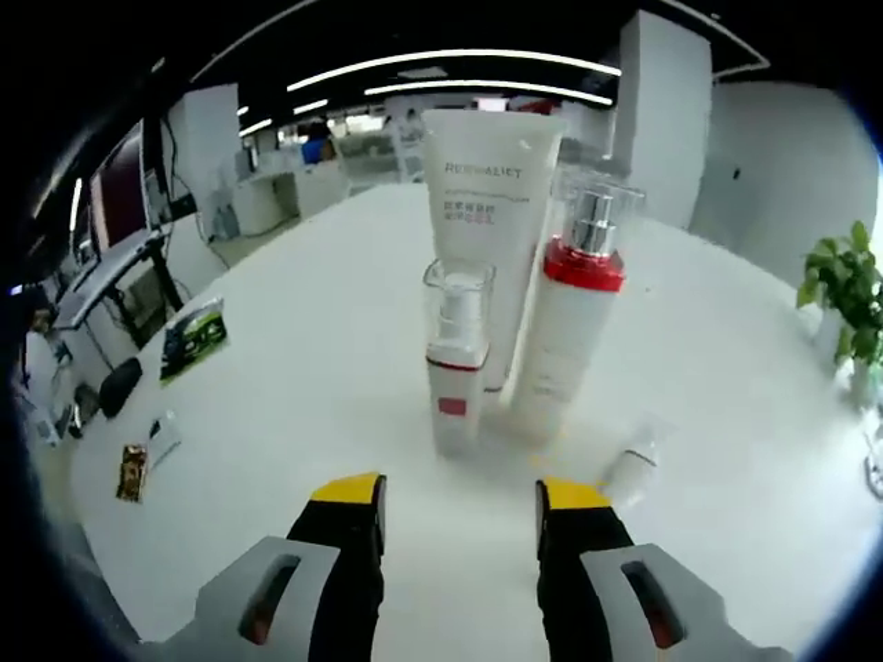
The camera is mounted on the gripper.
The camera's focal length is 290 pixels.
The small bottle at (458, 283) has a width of 1.1 inches.
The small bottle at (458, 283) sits 4.7 inches from the camera.
